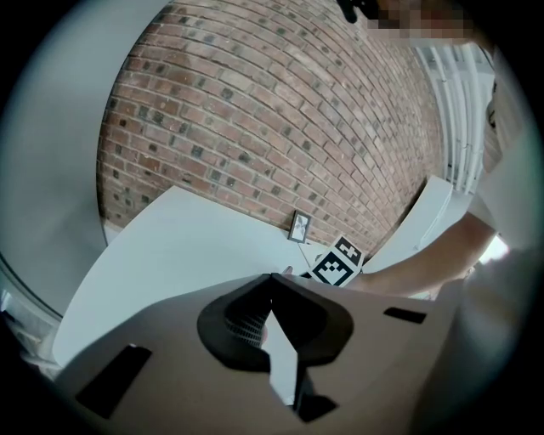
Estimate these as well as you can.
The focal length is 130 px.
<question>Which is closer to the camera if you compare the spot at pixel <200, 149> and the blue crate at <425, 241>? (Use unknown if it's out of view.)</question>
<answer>unknown</answer>
<question>From the spot at pixel <299, 268>, how far is the spot at pixel <225, 225>?</question>
<answer>326 mm</answer>
<question>checking depth order, the spot at pixel <365, 241> or the spot at pixel <196, 148> nearer the camera?</question>
<answer>the spot at pixel <196, 148></answer>
